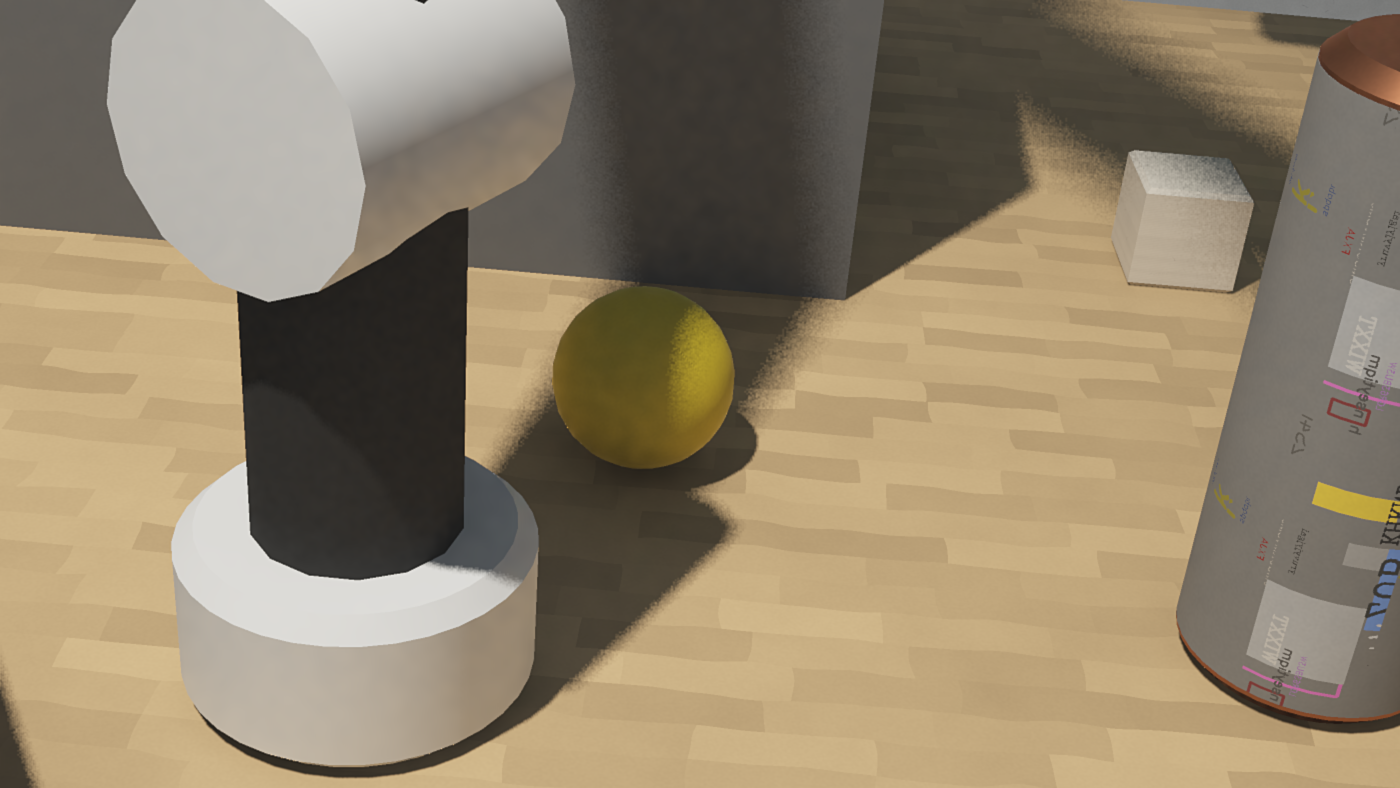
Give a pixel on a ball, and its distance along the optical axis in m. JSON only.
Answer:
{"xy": [643, 377], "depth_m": 0.407}

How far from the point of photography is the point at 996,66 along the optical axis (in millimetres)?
707

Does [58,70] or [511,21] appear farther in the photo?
[58,70]

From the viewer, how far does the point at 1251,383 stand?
35.3cm

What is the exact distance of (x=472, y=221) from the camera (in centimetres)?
51.3

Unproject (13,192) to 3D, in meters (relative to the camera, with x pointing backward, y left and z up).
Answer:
(-0.515, 0.194, 0.057)

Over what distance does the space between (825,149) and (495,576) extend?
205mm

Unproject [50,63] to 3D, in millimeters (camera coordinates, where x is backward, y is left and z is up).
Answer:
(-495, 176, 90)

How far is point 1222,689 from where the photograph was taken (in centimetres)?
37.7

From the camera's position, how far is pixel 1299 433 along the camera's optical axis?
1.123 ft

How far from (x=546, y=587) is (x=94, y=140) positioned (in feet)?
0.689

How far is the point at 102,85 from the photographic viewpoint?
49.8cm

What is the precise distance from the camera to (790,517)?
42.1 cm

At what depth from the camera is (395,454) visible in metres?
0.318

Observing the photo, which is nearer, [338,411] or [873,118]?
[338,411]

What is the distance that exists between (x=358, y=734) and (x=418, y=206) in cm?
10.1

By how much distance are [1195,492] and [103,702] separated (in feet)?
0.840

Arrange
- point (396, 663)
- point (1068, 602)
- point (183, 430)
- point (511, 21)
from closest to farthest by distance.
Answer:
point (511, 21) → point (396, 663) → point (1068, 602) → point (183, 430)
